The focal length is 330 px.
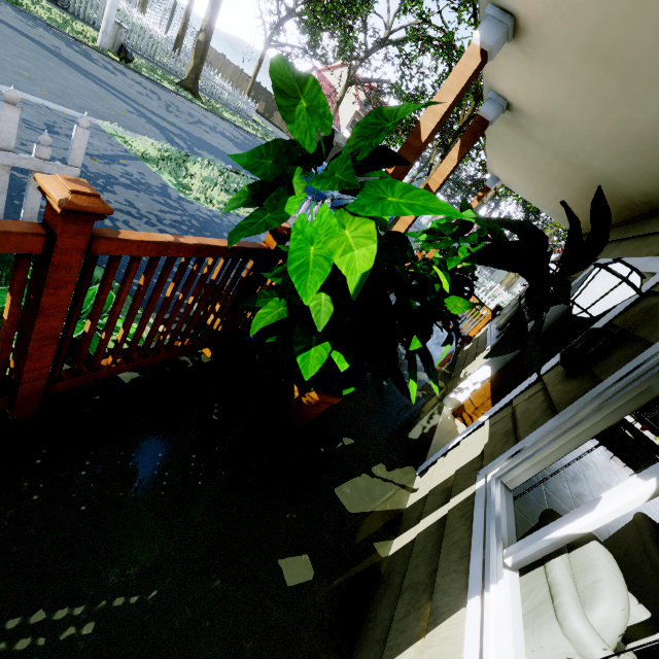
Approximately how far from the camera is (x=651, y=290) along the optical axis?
1.88m

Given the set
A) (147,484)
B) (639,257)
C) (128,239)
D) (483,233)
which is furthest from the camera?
(483,233)

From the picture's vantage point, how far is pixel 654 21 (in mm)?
1473

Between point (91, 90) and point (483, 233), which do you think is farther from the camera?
point (91, 90)

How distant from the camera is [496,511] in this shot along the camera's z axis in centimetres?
150

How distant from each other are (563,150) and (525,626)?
3.82 metres

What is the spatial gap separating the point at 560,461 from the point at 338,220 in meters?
5.77

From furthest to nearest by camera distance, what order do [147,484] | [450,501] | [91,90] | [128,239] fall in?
[91,90], [450,501], [147,484], [128,239]

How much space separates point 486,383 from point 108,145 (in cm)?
688

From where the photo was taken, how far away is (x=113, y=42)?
11.6 metres

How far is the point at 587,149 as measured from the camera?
2.89 metres

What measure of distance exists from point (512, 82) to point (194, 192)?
512 cm

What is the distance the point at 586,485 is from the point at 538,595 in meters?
4.51

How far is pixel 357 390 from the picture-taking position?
3188 mm

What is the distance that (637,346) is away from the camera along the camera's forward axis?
1.56m

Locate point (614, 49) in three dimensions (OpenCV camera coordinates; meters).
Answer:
(1.52, -1.49, 1.76)

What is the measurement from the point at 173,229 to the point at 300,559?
14.2 feet

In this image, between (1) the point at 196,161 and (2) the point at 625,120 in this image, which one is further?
(1) the point at 196,161

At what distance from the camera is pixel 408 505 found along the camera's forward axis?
7.79ft

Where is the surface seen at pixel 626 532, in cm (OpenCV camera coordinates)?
(264, 181, 293)

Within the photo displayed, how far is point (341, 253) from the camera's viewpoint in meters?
1.13

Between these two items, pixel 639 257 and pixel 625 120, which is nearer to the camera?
pixel 625 120

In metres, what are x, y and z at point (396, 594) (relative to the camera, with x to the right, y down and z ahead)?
(0.33, 1.29, 1.60)
